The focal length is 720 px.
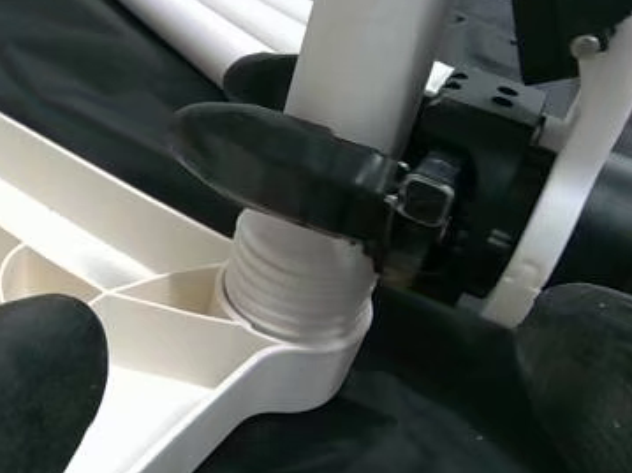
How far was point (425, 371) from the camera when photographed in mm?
245

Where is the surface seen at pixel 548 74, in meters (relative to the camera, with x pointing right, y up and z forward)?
(0.057, 0.040, 0.183)

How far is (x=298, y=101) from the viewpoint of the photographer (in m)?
0.203

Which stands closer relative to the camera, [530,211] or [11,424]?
[11,424]

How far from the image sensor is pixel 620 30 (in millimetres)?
171

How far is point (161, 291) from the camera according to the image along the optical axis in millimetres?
216

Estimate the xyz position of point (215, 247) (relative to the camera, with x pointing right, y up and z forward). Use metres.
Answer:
(-0.035, -0.004, 0.243)

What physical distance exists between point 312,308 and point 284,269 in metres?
0.015

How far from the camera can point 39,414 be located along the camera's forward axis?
0.074 metres

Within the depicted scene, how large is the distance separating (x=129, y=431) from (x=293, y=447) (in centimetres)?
4.9

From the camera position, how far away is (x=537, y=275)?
0.616ft

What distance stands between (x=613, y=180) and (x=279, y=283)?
0.315 ft

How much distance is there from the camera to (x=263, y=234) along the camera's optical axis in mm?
205

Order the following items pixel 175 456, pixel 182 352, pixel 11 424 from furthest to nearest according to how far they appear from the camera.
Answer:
pixel 182 352, pixel 175 456, pixel 11 424

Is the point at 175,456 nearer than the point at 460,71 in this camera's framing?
Yes

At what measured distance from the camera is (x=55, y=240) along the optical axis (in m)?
0.251

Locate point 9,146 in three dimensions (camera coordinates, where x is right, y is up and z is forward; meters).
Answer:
(-0.118, 0.035, 0.264)

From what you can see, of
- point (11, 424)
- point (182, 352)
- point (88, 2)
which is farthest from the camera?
point (88, 2)

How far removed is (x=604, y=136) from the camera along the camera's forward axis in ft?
0.588

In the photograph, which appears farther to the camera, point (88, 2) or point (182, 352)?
point (88, 2)

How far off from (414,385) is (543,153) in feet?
0.295

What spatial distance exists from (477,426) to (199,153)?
12.7 centimetres
